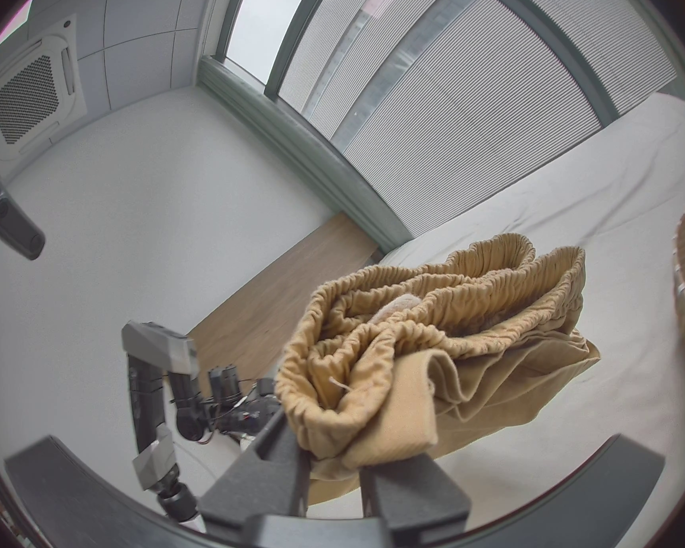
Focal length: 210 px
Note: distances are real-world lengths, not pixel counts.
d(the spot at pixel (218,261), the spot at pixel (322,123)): 1.19 m
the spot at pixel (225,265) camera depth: 1.02 m
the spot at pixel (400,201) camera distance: 1.35 m
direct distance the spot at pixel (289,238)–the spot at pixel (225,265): 0.43 m
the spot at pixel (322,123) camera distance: 1.29 m
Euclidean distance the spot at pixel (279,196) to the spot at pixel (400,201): 0.83 m
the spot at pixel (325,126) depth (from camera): 1.30 m
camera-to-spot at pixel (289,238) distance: 1.28 m
